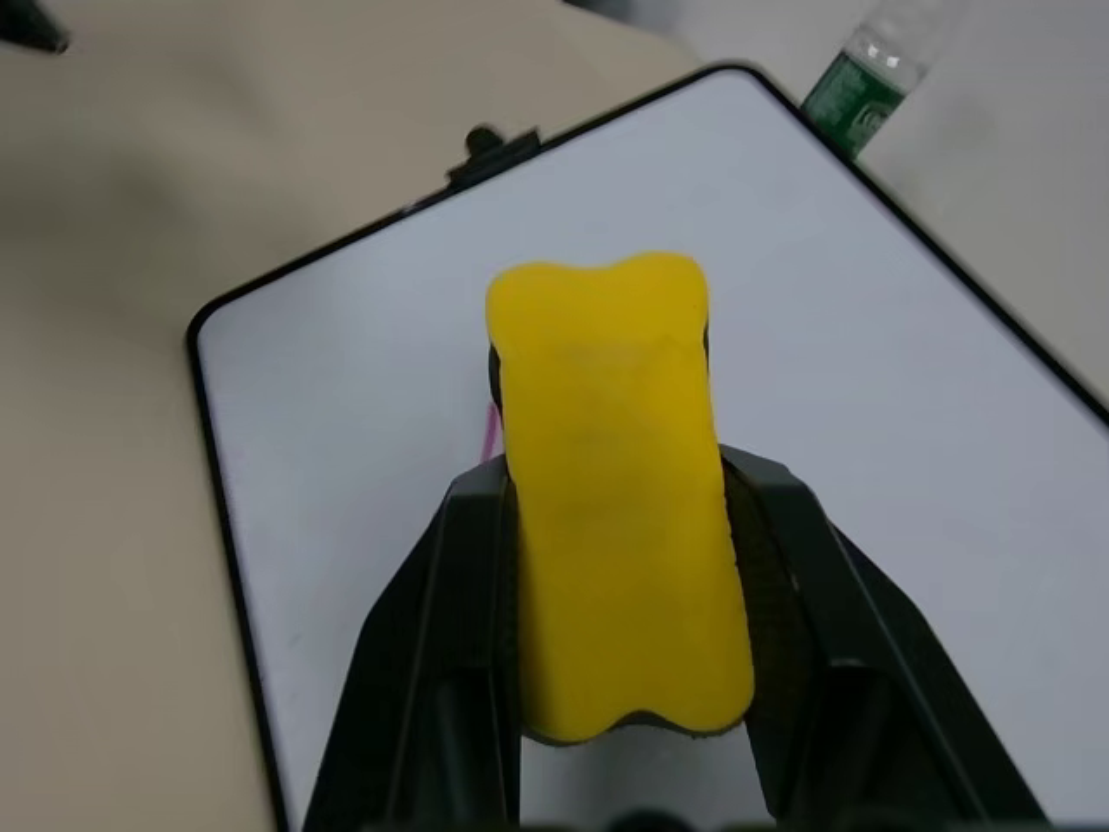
the yellow eraser at 633,619 max extent	0.06 m
the yellow eraser at 633,619 depth (from camera)	0.08 m
